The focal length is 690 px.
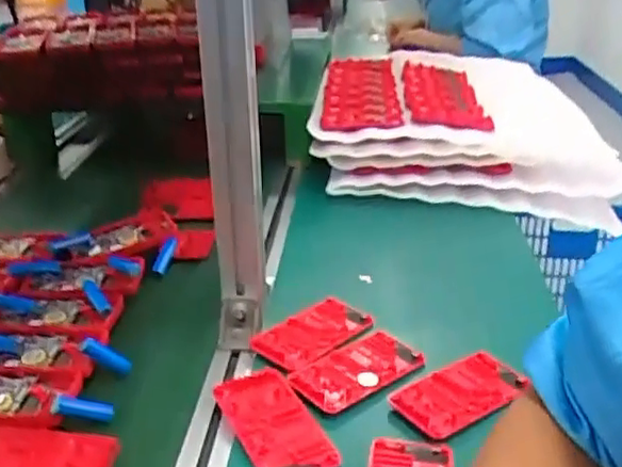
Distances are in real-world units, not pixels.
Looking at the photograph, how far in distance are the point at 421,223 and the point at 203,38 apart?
53.0 centimetres

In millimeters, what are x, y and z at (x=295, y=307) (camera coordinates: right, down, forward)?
(-26, 125, 1161)

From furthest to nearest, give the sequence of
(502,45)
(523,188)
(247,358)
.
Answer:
(502,45)
(523,188)
(247,358)

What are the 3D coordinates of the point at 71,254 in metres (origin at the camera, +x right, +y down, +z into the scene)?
(-0.271, 0.024, 0.777)

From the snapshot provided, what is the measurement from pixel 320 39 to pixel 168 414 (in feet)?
3.379

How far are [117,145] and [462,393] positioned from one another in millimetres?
701

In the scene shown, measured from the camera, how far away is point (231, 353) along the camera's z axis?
651 mm

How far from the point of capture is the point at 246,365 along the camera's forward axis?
25.16 inches

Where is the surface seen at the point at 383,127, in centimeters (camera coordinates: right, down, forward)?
(10.4, -15.1, 98.1)

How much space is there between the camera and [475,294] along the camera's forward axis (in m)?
1.152

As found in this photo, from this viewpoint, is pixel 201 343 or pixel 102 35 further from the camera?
pixel 102 35

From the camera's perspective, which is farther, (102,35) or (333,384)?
(102,35)

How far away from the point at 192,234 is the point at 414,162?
1.080ft

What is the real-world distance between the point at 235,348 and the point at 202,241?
0.205 meters

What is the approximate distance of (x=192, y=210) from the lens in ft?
3.038

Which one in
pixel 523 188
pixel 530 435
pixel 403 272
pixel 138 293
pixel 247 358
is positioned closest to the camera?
pixel 530 435

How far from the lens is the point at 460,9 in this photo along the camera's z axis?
5.515 ft

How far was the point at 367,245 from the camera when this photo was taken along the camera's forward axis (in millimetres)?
1033

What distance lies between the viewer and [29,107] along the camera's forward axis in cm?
116.8

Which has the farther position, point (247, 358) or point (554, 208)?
point (554, 208)

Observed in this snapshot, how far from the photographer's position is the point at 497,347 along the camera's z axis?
49.09 inches

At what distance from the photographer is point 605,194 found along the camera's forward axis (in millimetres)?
1001

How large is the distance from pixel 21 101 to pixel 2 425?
780mm
